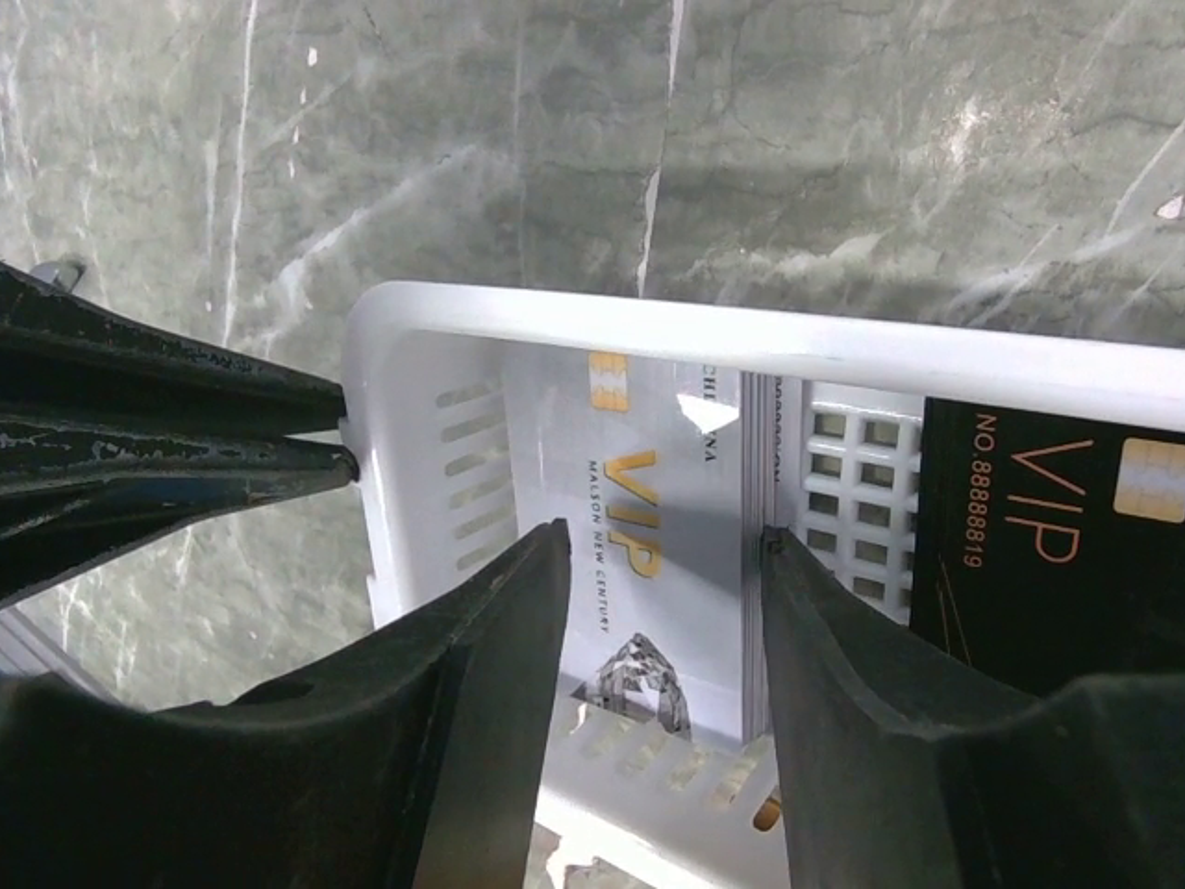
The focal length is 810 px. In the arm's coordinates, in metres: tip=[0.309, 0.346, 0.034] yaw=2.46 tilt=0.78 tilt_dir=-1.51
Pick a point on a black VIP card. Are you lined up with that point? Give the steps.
Black VIP card: at (1135, 550)
Spot straight below the gripper: (675, 531)
Offset right in the image: about 0.076 m
Offset up in the image: about 0.017 m (measured in the arm's xy plane; from this camera angle, the point appears below the landing spot)
Image right, in the arm's axes = (cos(yaw), sin(yaw)) = (cos(2.46), sin(2.46)) = (-0.777, 0.630)
Image up, in the arm's axes = (-sin(yaw), cos(yaw)) = (-0.630, -0.777)
Move = offset right * image right + offset up * image up = 0.076 * (-0.777, 0.630) + 0.017 * (-0.630, -0.777) = (-0.070, 0.035) m
Goal = tip + move = (0.309, 0.346) + (-0.070, 0.035) = (0.239, 0.381) m
Distance to move = sqrt((-0.070)^2 + 0.035^2) = 0.078 m
Lined up (within 0.02 m)? 0.078 >= 0.02, so no
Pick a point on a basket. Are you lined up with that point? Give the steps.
Basket: at (656, 815)
Spot straight below the gripper: (675, 531)
Offset right in the image: about 0.008 m (measured in the arm's xy plane; from this camera angle, the point appears left of the landing spot)
Offset up in the image: about -0.049 m
Image right, in the arm's axes = (cos(yaw), sin(yaw)) = (cos(2.46), sin(2.46)) = (-0.777, 0.630)
Image up, in the arm's axes = (-sin(yaw), cos(yaw)) = (-0.630, -0.777)
Move = offset right * image right + offset up * image up = 0.008 * (-0.777, 0.630) + (-0.049) * (-0.630, -0.777) = (0.025, 0.043) m
Goal = tip + move = (0.309, 0.346) + (0.025, 0.043) = (0.334, 0.389) m
Distance to move = sqrt(0.025^2 + 0.043^2) = 0.050 m
Lined up (within 0.02 m)? 0.050 >= 0.02, so no
